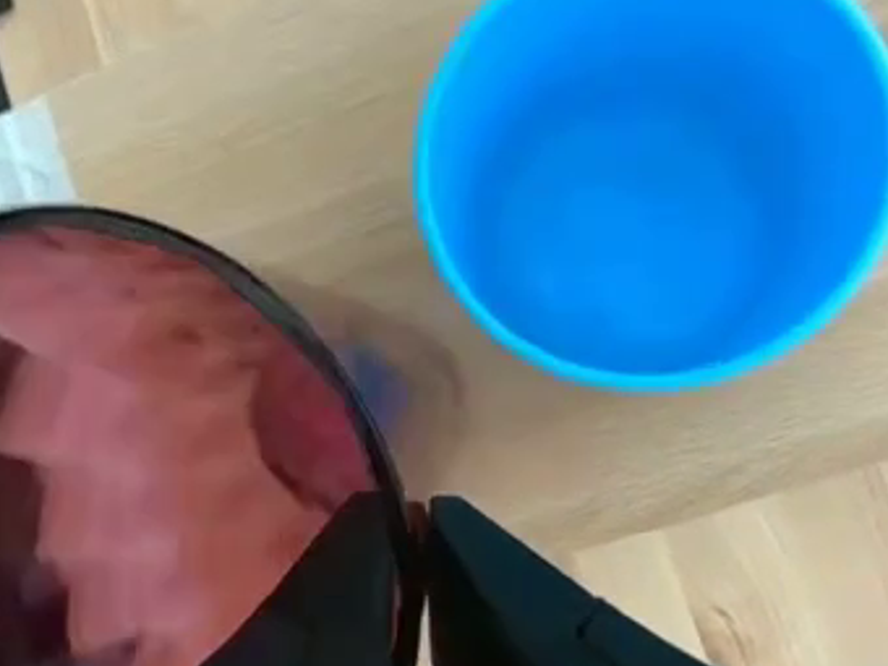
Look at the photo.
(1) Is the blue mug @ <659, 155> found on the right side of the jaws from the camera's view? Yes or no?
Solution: Yes
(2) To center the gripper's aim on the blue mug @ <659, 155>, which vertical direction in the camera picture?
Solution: To point straight at the blue mug @ <659, 155>, the robot's hand shifts in its camera picture up.
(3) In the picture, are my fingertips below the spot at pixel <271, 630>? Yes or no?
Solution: No.
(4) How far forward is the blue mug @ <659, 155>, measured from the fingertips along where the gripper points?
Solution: The forward offset of the blue mug @ <659, 155> from the gripper's fingertips along the approach axis is 5.2 inches.
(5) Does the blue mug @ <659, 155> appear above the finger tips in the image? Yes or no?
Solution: Yes.
